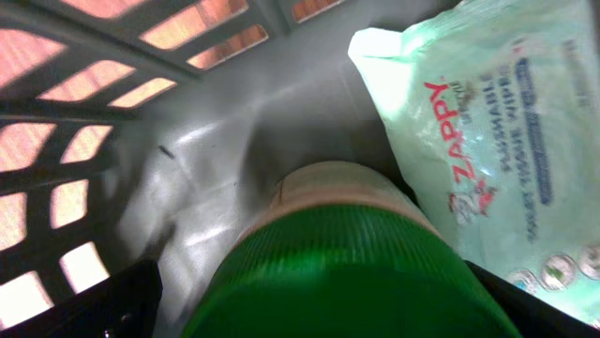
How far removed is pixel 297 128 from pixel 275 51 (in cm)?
3.1

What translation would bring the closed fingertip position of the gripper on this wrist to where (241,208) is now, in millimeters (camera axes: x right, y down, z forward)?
(-26, -16, 42)

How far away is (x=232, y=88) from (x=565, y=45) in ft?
0.376

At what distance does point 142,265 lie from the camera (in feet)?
0.303

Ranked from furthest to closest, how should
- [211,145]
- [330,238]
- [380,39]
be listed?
1. [211,145]
2. [380,39]
3. [330,238]

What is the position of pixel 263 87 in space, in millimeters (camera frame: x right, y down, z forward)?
(-15, -33, 122)

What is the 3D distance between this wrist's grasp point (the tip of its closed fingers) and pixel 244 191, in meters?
0.053

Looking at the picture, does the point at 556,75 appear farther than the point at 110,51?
Yes

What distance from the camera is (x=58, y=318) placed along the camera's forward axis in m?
0.062

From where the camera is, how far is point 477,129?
9.7cm

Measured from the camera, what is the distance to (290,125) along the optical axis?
12.6cm

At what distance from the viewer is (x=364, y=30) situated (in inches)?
4.05

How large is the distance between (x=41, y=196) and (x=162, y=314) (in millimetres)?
75

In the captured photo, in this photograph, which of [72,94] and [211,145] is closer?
[72,94]

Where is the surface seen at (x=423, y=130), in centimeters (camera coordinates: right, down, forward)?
(4.0, -1.3, 10.2)

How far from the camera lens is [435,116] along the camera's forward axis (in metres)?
0.099

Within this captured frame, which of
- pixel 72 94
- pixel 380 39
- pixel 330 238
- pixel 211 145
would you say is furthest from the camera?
pixel 211 145

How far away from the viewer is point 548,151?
9.9cm

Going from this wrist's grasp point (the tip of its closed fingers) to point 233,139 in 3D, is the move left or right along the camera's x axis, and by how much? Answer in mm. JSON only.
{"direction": "left", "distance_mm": 28}

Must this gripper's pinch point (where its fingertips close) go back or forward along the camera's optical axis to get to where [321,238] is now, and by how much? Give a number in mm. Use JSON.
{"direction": "back", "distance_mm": 35}

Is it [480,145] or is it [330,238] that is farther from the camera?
[480,145]

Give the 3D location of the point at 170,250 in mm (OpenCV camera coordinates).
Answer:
(-61, 37, 141)

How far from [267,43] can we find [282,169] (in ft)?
0.165

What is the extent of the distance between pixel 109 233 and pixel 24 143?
0.055 metres

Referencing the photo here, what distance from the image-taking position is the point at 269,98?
123mm

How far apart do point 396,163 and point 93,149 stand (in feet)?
0.385

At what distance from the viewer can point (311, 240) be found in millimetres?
60
